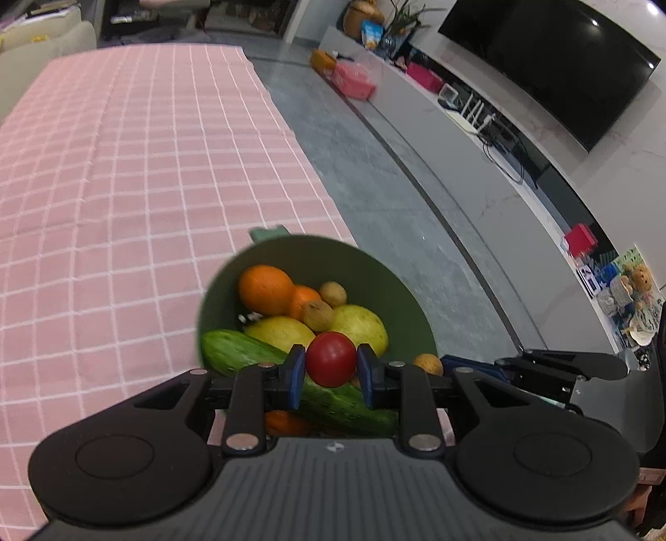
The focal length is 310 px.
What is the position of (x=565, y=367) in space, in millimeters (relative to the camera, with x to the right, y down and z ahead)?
(153, 59, 159)

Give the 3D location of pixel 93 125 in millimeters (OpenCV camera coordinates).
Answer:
(-388, -244, 335)

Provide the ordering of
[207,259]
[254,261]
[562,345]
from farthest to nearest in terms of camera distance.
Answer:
[562,345] > [207,259] > [254,261]

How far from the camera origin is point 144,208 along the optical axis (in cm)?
30.3

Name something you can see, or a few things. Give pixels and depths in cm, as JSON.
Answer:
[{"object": "TV bench", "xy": [461, 154], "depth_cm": 140.2}, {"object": "green bowl", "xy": [396, 287], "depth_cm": 28.8}, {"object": "small red round fruit", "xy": [331, 364], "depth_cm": 14.1}]

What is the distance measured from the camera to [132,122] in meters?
0.372

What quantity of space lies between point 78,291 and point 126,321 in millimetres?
63

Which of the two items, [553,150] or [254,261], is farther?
[553,150]

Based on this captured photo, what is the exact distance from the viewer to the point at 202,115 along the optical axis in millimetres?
443

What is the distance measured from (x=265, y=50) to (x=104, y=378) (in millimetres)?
2573

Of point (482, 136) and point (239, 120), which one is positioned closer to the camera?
point (239, 120)

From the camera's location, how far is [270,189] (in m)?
0.401

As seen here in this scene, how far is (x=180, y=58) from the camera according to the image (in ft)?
1.827

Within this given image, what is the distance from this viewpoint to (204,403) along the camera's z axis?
83mm

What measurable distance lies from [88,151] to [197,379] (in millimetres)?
433

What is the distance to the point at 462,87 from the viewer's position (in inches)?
60.43

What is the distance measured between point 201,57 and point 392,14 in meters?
2.011

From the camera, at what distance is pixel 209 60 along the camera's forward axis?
59.5 cm
